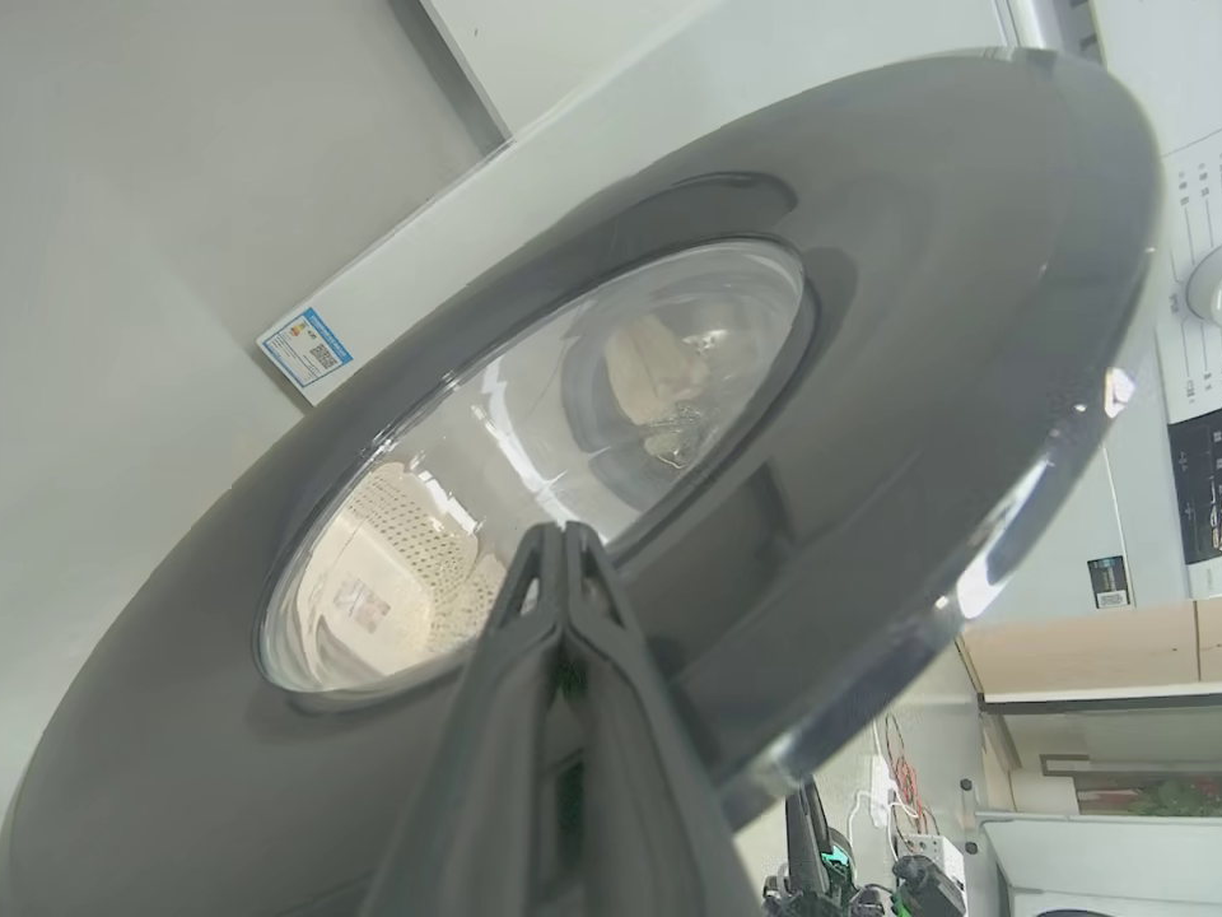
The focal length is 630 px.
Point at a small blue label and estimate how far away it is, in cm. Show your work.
Pixel: (306, 348)
Edges: (285, 324), (325, 375)
Span in pixels = √((325 − 285)² + (375 − 324)²) = 65 px
Real span ≈ 6.9 cm
Distance = focal length × real span / span in pixels = 630 × 6.9 / 65 = 66.9 cm
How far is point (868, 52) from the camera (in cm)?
35.7
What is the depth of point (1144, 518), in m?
0.461
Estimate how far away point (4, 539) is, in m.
0.524
